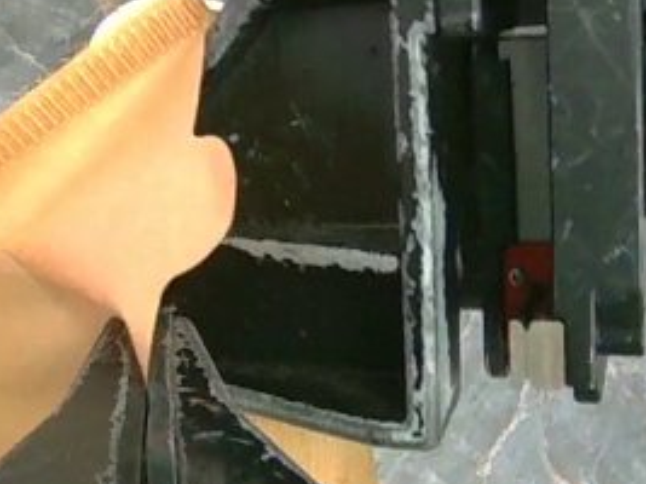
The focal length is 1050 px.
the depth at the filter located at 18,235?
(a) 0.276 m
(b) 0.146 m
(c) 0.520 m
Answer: (b)
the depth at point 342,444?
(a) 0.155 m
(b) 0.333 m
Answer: (a)
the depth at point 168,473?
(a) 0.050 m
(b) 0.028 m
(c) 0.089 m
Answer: (c)
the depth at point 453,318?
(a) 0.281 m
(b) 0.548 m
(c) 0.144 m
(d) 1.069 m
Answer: (c)
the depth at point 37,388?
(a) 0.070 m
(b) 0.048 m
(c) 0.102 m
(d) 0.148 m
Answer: (d)
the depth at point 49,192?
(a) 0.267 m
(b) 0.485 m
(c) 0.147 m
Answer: (c)
